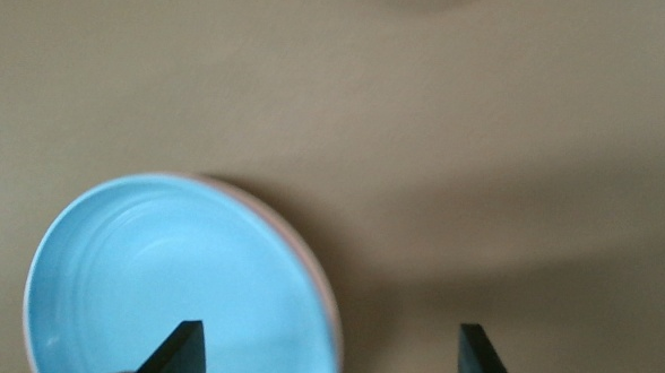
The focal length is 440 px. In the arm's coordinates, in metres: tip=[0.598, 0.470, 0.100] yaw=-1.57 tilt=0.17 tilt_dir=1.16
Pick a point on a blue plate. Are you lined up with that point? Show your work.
Blue plate: at (170, 287)
Where the gripper would land: (371, 267)
Error right in the image ≈ -0.124 m
Error up in the image ≈ -0.014 m
Image right, in the arm's axes = (cos(yaw), sin(yaw)) = (cos(-1.57), sin(-1.57)) = (0.001, -1.000)
Image up, in the arm's axes = (-sin(yaw), cos(yaw)) = (1.000, 0.001)
Move = error right × image right + error up × image up = -0.124 × (0.001, -1.000) + (-0.014) × (1.000, 0.001) = (-0.014, 0.124) m
Goal = tip + move = (0.598, 0.470) + (-0.014, 0.124) = (0.584, 0.594) m
Distance to move = √((-0.014)² + 0.124²) = 0.125 m
Lined up (within 0.02 m)? 0.125 ≥ 0.02, so no
